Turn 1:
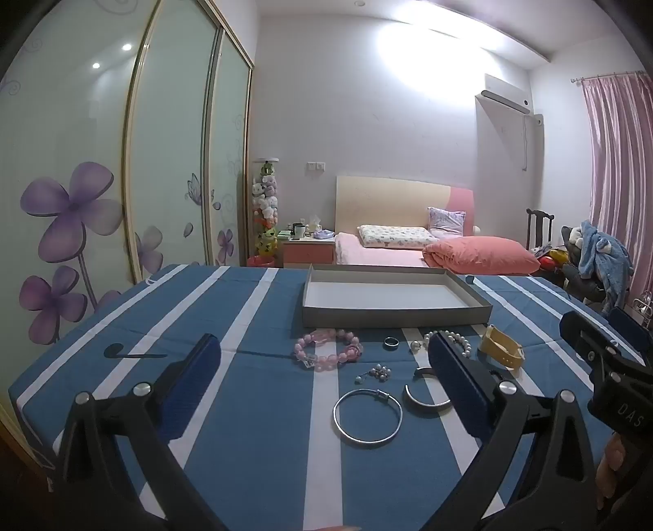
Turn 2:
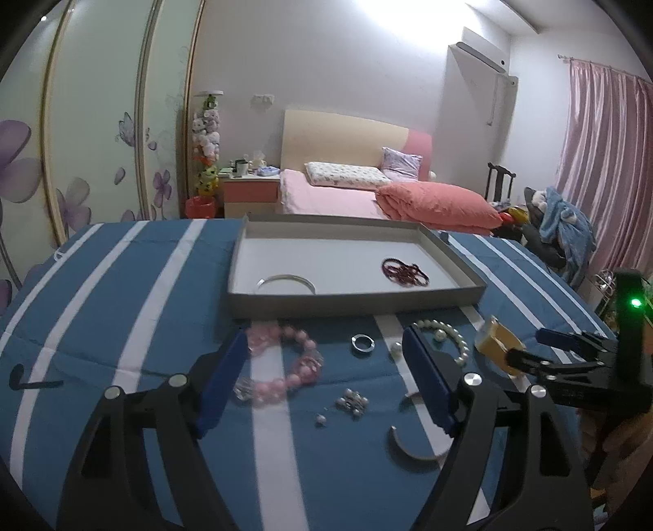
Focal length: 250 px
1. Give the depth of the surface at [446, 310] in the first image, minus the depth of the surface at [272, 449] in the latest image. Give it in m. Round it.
0.2 meters
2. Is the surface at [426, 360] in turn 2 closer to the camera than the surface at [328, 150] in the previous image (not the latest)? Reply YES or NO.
YES
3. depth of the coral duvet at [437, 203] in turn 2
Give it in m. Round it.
1.2 meters
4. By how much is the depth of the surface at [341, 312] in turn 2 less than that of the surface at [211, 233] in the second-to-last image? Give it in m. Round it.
1.3 meters
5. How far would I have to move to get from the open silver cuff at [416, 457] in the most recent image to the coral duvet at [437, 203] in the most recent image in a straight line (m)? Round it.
1.3 meters
